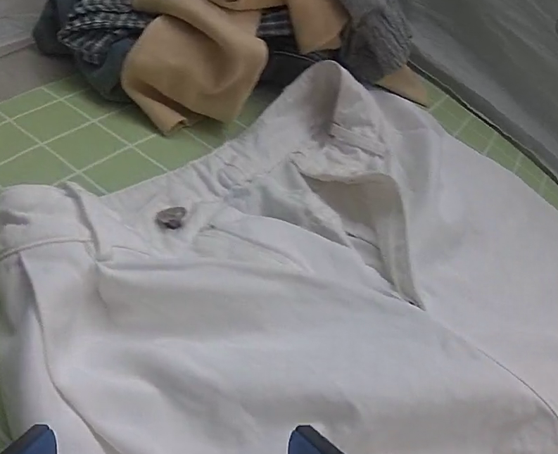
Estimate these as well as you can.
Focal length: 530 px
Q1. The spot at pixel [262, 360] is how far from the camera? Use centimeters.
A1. Around 22.7 cm.

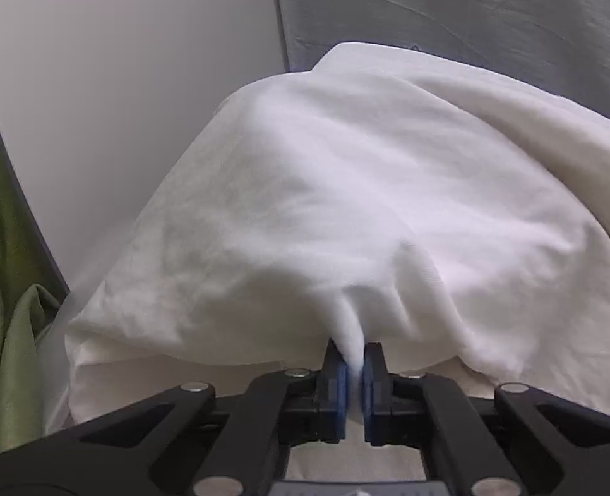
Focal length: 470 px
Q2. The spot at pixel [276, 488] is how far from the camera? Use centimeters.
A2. Around 6.2 cm.

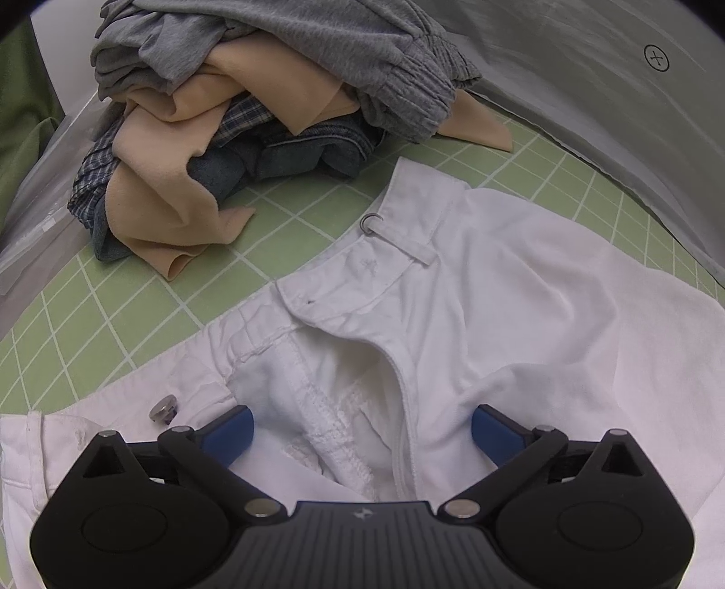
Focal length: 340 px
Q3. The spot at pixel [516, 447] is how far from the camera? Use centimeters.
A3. Around 10.0 cm.

